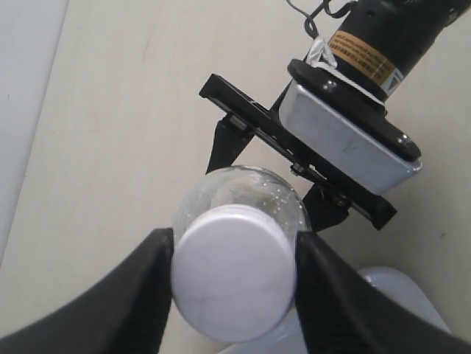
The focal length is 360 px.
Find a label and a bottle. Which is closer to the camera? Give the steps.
Label: pixel (347, 47), depth ≈ 22.8 cm
Bottle: pixel (238, 224), depth ≈ 10.4 cm
Depths: 10.4 < 22.8
Answer: bottle
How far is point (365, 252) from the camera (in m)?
0.291
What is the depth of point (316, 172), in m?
0.251
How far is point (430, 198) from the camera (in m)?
0.287
